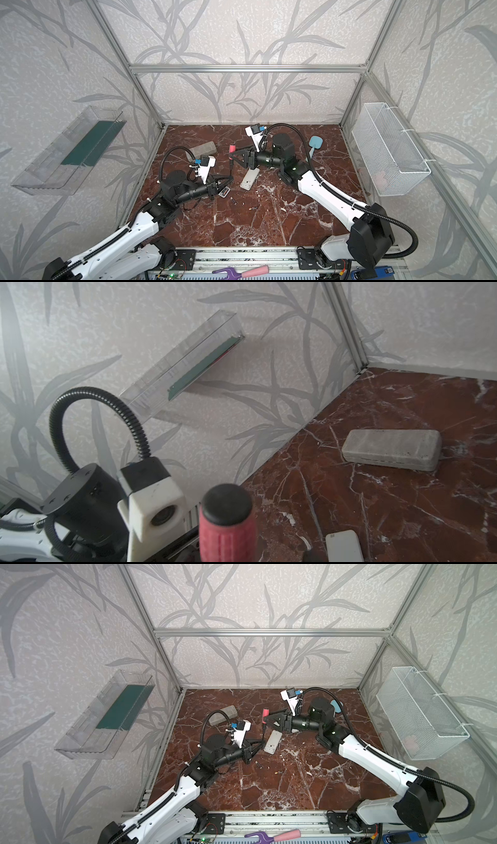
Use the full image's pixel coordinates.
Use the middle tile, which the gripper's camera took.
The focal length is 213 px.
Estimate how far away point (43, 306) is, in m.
0.48
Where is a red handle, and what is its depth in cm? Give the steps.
Pixel: (228, 543)
Opposite edges: (200, 554), (255, 553)
Span in the image = sqrt((255 - 200)**2 + (554 - 553)**2) = 55 px
Actual span ~ 2.1 cm
Depth = focal length * actual span / span in the image = 213 * 2.1 / 55 = 8.1 cm
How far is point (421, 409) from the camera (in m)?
0.47
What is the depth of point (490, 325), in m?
0.40
